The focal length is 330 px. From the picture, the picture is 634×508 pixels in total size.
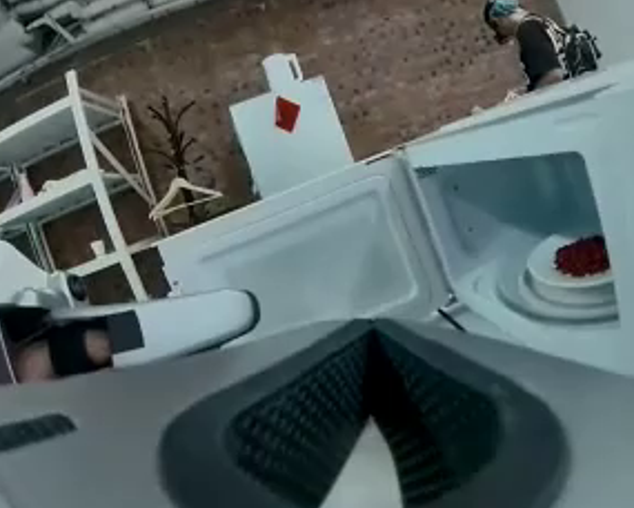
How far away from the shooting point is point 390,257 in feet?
1.34

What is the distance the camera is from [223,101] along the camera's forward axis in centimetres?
198.7

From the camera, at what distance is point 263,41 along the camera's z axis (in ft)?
6.25

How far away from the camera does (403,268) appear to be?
0.41 meters

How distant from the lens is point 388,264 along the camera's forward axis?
1.348 feet

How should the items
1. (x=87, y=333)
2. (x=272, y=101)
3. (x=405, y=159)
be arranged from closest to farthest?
(x=87, y=333)
(x=405, y=159)
(x=272, y=101)

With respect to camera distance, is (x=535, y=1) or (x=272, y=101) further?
(x=535, y=1)

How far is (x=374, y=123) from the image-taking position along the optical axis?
2046mm

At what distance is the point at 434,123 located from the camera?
2051 mm

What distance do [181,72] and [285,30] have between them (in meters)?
0.75

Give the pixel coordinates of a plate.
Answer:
(552, 275)

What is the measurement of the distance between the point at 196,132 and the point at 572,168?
2101 millimetres

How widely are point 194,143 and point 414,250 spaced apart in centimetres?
198.8

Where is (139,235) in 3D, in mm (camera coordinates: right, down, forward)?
(-1133, -77, 2091)

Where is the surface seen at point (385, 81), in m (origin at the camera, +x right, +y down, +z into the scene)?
(0.445, -1.135, 1.983)

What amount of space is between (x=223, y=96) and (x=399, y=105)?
3.844ft

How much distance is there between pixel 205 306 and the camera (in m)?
0.17

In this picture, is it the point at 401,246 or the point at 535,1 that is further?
the point at 535,1
